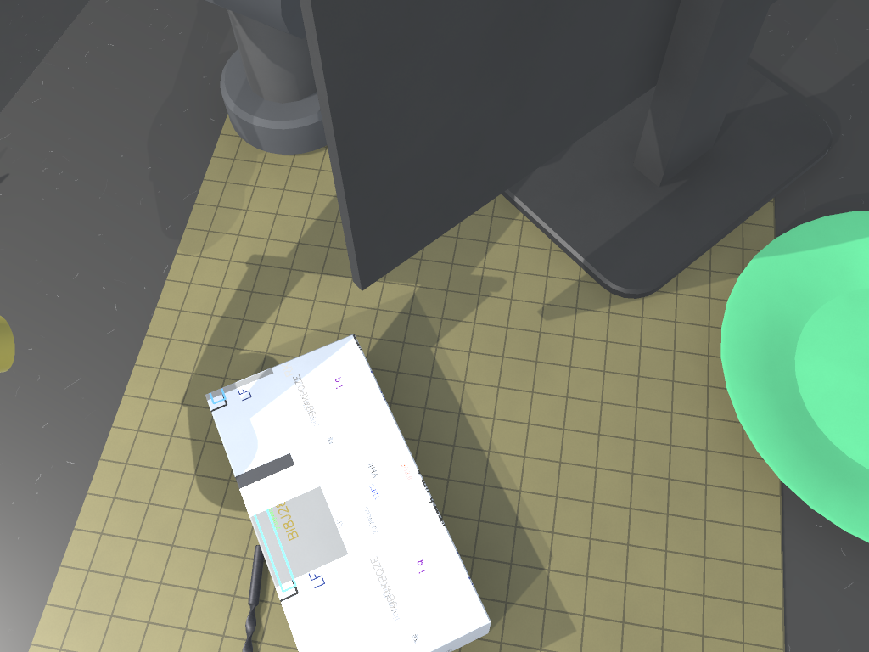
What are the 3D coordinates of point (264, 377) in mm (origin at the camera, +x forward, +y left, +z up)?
(499, 99, -30)

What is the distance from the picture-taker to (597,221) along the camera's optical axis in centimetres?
58.1

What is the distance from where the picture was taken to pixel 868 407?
0.520 meters

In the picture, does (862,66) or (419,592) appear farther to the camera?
(862,66)

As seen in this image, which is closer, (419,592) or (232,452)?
(419,592)

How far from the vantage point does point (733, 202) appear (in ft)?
1.924

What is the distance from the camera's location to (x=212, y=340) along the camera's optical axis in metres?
0.554

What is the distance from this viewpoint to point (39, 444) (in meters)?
0.523

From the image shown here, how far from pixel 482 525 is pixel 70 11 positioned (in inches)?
63.89

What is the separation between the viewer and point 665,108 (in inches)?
21.26

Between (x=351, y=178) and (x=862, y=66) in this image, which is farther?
(x=862, y=66)

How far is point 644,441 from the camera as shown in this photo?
51.6 cm

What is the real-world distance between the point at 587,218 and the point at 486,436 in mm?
170

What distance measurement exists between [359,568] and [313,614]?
3.2cm

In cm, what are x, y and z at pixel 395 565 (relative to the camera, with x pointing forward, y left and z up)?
(44.6, 2.1, -12.5)

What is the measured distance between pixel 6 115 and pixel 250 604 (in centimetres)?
42.3

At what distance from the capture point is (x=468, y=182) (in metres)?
0.464
